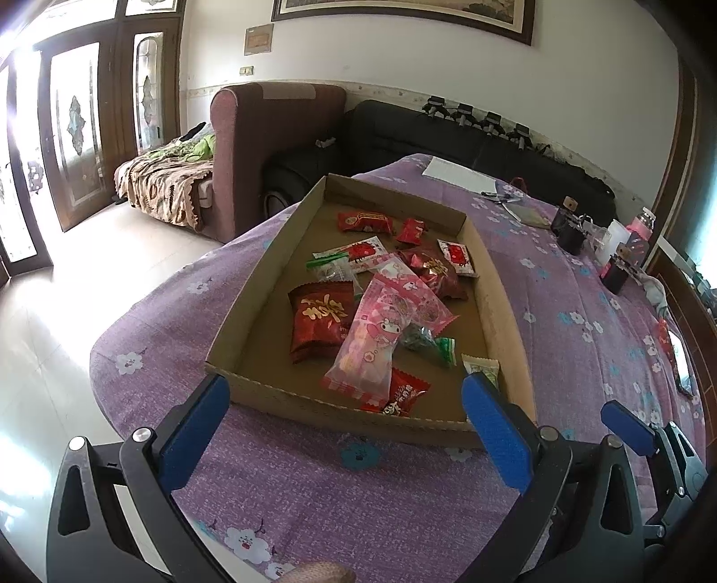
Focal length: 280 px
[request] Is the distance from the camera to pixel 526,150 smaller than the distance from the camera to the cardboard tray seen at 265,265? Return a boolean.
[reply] false
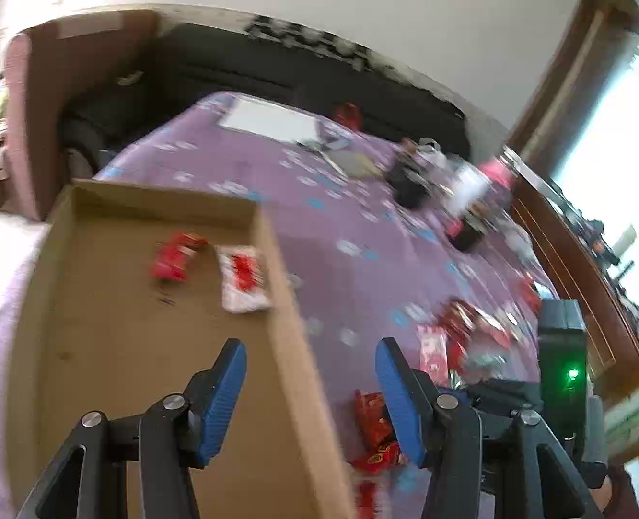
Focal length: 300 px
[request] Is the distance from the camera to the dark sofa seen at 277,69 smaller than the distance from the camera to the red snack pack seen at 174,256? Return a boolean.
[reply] false
